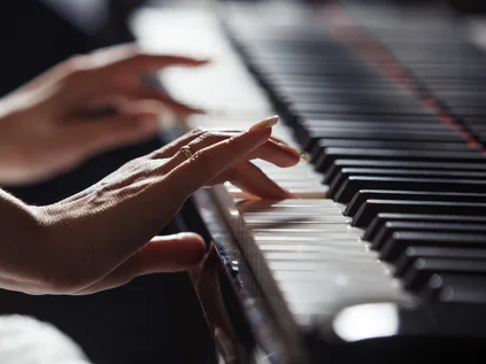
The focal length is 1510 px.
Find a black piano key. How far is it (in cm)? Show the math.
Location: (379, 136)
Edges: (302, 140), (461, 136)
Apparent span = sqrt((461 - 302)^2 + (140 - 136)^2) = 159 px
True span: about 9.0 cm
Depth = focal length * true span / apparent span = 1510 * 9.0 / 159 = 85.5 cm
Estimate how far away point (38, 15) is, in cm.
141.1
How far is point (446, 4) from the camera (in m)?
1.240
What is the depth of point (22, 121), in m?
1.053
